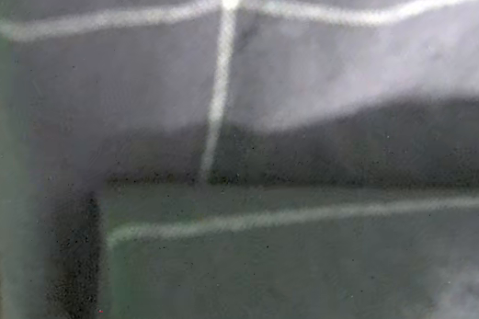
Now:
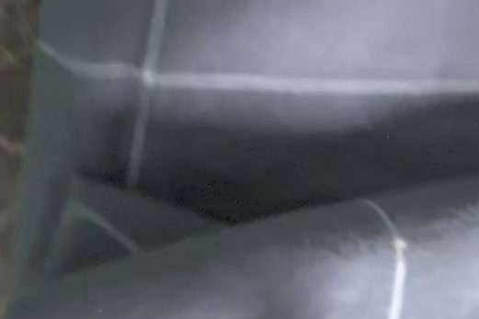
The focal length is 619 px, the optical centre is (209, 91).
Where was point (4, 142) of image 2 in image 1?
out of view
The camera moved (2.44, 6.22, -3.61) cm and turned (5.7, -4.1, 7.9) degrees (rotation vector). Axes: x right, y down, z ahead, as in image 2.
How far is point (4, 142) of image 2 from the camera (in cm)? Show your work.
Same point in image 1: out of view, so can't triangulate
Estimated depth ≈ 13.3 cm
